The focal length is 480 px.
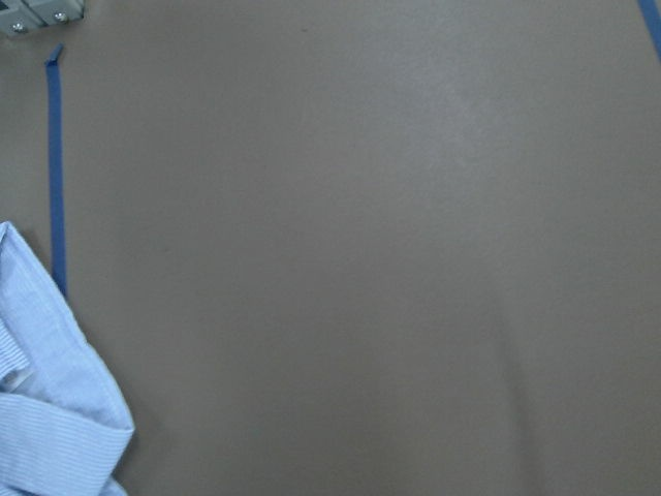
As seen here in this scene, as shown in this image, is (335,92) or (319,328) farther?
(335,92)

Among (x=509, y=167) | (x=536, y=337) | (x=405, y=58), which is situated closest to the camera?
(x=536, y=337)

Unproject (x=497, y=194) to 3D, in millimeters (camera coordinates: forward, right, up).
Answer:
(285, 99, 31)

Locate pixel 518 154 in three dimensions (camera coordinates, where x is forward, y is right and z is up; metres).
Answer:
(0.288, 0.113, 0.056)

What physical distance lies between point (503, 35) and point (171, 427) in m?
0.318

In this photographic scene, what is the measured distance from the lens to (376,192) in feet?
0.968

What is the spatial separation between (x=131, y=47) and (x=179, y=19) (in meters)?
0.040

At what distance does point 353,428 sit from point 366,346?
4.5cm

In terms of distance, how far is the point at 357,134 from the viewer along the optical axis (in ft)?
1.003

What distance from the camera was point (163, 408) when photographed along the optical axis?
11.12 inches

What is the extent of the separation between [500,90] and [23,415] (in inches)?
14.01

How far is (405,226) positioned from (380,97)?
88mm

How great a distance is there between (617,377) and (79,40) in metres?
0.417

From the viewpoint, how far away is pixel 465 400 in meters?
0.261

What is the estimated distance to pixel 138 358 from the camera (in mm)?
292

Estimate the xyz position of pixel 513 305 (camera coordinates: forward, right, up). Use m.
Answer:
(0.269, 0.102, -0.033)

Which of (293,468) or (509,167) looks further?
(509,167)

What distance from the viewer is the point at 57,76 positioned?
34.7cm

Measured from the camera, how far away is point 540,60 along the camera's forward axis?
30.0 centimetres

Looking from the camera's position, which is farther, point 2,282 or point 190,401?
point 2,282

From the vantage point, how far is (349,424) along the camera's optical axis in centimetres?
26.6

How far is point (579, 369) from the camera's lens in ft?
0.840

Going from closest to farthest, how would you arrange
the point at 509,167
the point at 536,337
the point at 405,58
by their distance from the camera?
the point at 536,337
the point at 509,167
the point at 405,58
